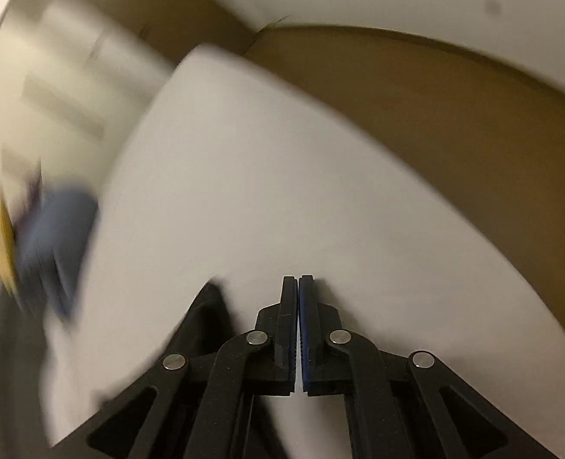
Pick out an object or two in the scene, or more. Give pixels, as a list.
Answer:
- yellow pillow [3, 240]

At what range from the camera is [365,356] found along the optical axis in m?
0.067

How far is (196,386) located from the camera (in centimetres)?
6.1

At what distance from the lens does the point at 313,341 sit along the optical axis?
0.079 meters

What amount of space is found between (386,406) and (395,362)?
0.022m

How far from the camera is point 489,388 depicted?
80 millimetres

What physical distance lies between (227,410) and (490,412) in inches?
2.60

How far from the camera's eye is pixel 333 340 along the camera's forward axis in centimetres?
7.6

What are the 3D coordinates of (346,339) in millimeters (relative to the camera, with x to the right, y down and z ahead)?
(19, 34, 76)

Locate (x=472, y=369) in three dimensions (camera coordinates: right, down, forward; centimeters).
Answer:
(8.9, 6.9, 9.0)

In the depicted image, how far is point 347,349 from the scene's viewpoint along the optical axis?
71 mm

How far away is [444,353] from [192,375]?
114 millimetres

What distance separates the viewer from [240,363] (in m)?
0.066

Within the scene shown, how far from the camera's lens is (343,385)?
0.207ft

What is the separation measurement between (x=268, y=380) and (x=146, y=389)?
0.110 ft
